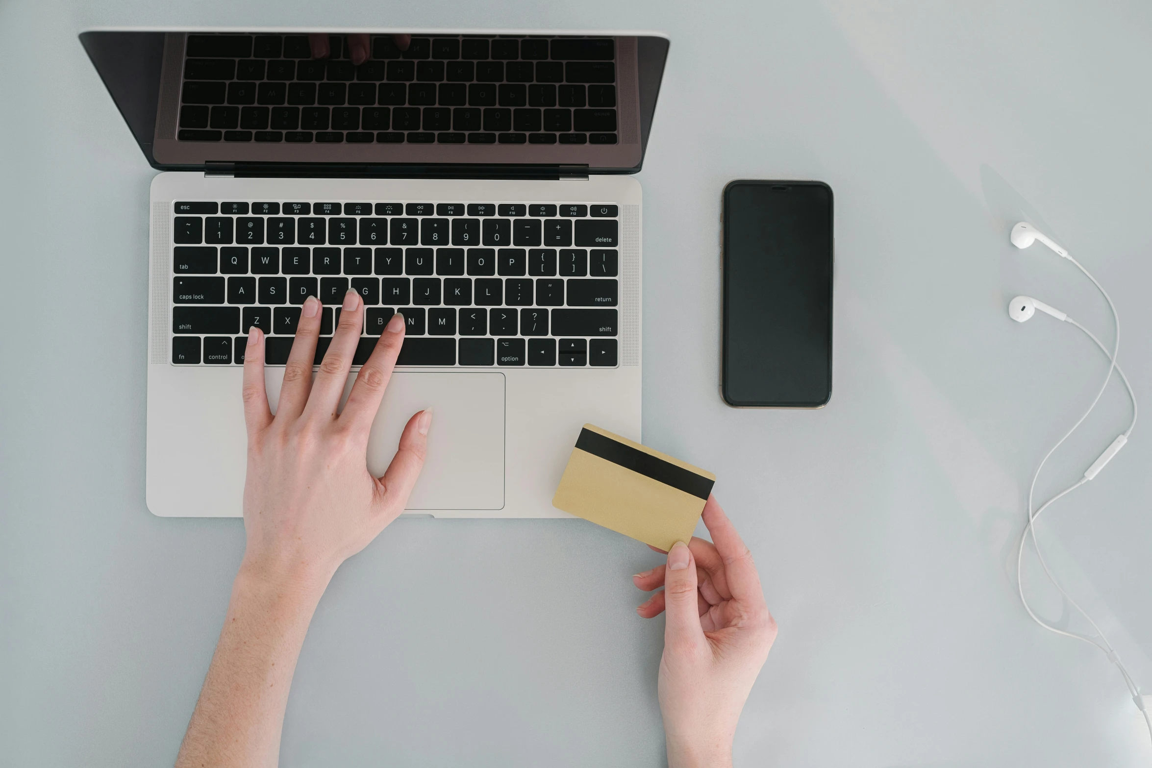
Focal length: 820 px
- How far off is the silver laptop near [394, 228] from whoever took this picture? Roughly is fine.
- From the viewpoint of this photo, the silver laptop near [394, 228] is 50 cm away.
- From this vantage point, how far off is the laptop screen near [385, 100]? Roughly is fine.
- From where the picture was taken, the laptop screen near [385, 100] is about 48 cm away.
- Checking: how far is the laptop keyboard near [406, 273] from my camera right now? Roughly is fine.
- The laptop keyboard near [406, 273] lies at roughly 50 cm from the camera.
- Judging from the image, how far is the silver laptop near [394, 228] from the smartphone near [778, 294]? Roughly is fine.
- The distance from the silver laptop near [394, 228] to the smartphone near [778, 294] is 24 cm.
